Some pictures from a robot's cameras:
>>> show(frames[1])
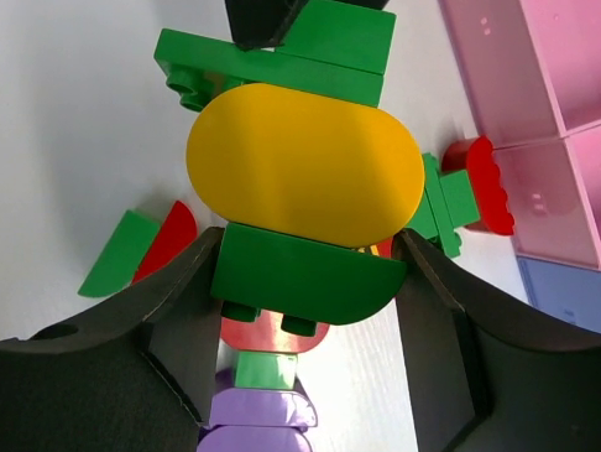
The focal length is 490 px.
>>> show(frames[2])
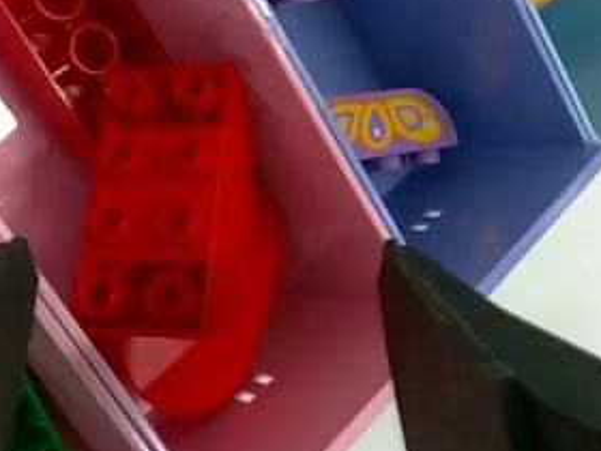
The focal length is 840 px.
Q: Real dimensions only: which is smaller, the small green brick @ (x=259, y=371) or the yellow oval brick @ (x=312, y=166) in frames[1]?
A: the small green brick
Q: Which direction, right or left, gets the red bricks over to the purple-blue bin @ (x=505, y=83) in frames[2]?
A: right
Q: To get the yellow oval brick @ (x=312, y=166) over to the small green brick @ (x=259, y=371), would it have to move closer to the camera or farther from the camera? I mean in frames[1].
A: farther
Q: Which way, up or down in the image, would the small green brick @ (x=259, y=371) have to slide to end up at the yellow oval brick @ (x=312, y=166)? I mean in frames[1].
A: up
